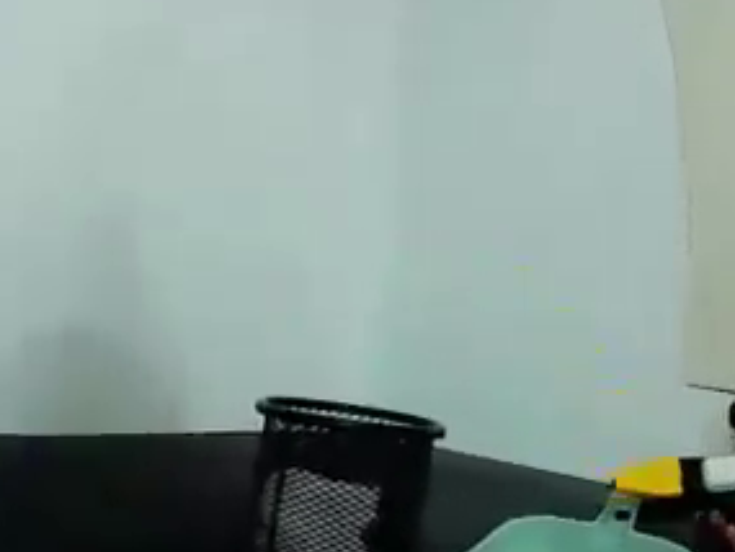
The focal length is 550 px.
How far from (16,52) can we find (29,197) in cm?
16.6

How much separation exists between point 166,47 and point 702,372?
31.58 inches

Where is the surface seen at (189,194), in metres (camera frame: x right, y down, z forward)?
(-0.216, -0.105, 0.648)

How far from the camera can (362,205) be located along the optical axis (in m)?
0.916

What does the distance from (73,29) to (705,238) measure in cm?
82.7

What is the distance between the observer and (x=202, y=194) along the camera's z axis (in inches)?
26.13

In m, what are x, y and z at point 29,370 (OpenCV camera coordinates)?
(-0.348, 0.088, 0.481)

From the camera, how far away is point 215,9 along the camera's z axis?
0.675 meters

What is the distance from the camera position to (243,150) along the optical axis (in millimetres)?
718

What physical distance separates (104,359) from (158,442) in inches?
4.44

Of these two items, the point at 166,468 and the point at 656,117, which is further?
the point at 656,117

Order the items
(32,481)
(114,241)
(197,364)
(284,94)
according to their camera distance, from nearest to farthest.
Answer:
(32,481), (114,241), (197,364), (284,94)

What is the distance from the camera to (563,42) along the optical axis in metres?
0.812

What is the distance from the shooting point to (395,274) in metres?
0.954

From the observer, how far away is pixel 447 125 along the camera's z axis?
93.5cm

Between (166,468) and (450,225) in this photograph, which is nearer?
(166,468)

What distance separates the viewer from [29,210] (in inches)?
19.08

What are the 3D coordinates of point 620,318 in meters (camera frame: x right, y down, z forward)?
(0.357, 0.046, 0.710)

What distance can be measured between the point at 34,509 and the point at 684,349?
74.3 centimetres

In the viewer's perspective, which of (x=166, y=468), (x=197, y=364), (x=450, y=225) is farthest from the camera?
(x=450, y=225)

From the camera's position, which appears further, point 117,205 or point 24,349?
point 117,205

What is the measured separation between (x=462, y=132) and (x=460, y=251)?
208 mm

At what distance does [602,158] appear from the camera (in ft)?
2.485
